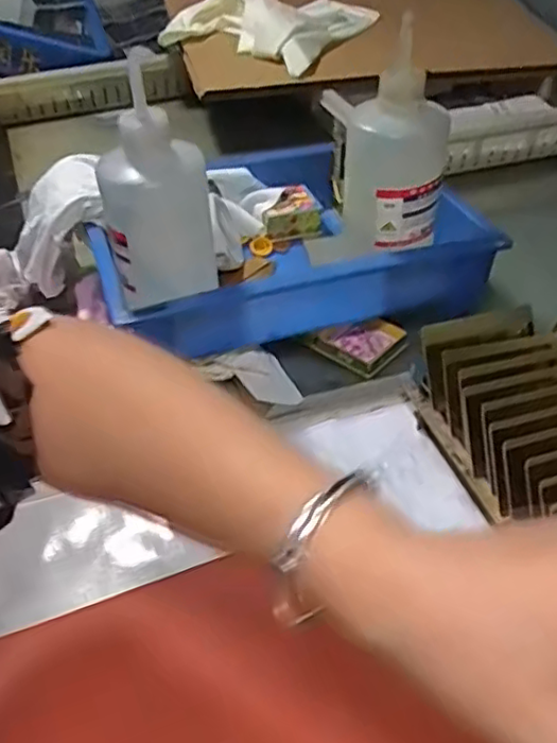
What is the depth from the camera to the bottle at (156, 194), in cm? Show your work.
Edge pixels: (130, 49), (175, 300)
True span across the view ≈ 16.7 cm
Span in pixels = √((175 − 130)² + (300 − 49)²) = 255 px
Focal length ≈ 690 px
Distance from the camera = focal length × true span ÷ span in pixels = 690 × 16.7 ÷ 255 = 45.2 cm
